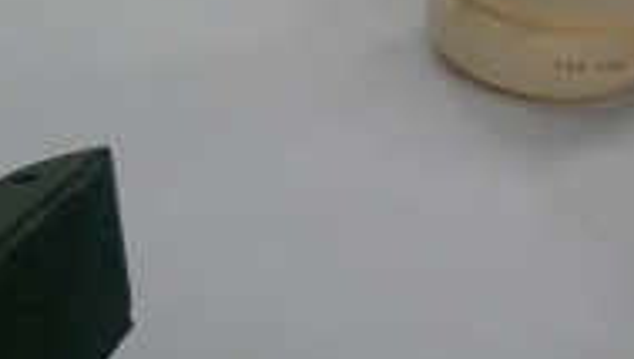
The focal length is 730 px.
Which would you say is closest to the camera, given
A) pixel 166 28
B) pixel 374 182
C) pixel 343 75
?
pixel 374 182

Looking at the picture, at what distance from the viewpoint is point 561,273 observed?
0.692 ft

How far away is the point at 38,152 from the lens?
24.9 cm

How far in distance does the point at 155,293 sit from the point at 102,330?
0.116 m

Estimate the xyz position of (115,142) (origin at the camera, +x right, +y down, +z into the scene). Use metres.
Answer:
(-0.067, -0.013, 0.255)

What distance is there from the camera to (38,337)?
0.076 metres

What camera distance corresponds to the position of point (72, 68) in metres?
0.293

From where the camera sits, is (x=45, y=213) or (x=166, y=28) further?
(x=166, y=28)

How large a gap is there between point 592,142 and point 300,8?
0.501ft

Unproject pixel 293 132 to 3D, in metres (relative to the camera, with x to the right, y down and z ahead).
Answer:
(-0.008, -0.017, 0.264)

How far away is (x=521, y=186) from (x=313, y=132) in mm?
76

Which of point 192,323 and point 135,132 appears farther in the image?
point 135,132

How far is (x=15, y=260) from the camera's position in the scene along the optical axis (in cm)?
7.2

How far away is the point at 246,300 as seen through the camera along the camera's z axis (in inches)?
7.90

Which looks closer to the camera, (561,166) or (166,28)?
(561,166)

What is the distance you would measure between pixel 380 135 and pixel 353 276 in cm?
7.3

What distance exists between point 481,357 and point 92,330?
0.125 meters

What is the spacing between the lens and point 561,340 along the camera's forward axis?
191mm

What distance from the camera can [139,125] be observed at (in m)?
0.264

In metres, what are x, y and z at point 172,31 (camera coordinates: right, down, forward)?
(-0.061, -0.064, 0.321)

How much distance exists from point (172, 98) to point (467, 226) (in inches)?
4.80

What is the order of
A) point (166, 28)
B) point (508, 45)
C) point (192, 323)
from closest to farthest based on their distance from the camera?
point (192, 323)
point (508, 45)
point (166, 28)

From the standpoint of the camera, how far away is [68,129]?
26.0 centimetres
